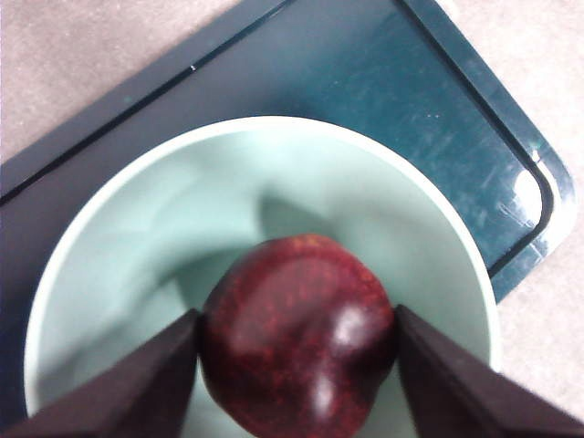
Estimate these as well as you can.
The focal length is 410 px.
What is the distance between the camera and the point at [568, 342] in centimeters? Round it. Roughly 18 cm.
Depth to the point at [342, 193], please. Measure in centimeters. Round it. Depth: 15 cm.
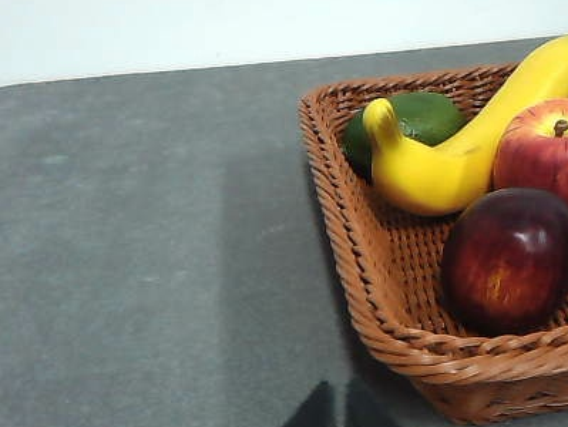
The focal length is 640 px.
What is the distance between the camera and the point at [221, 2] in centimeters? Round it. Roughly 68 cm.
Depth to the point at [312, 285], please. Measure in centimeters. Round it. Depth: 35 cm.
